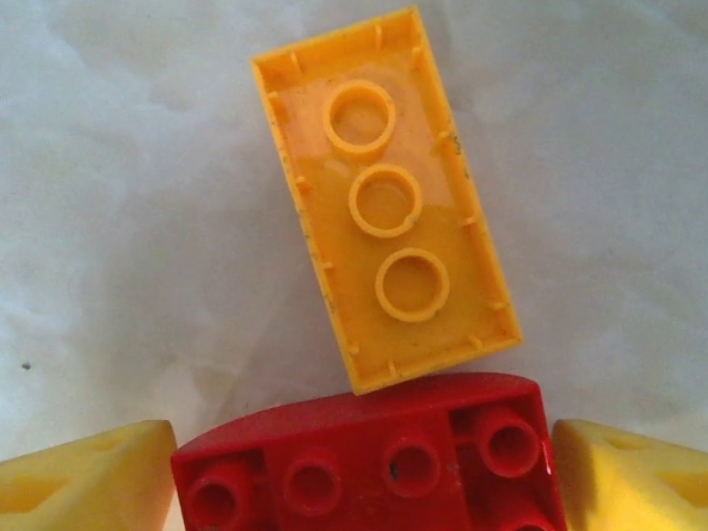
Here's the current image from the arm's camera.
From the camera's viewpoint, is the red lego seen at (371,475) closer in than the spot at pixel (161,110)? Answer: yes
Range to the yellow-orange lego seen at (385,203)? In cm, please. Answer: I'd estimate 8.8 cm.
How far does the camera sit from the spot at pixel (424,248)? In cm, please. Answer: It's about 8.6 cm away.
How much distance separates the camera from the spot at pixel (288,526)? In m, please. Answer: 0.074 m.
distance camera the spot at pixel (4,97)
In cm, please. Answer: About 9.9 cm.
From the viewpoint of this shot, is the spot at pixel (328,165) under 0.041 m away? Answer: no
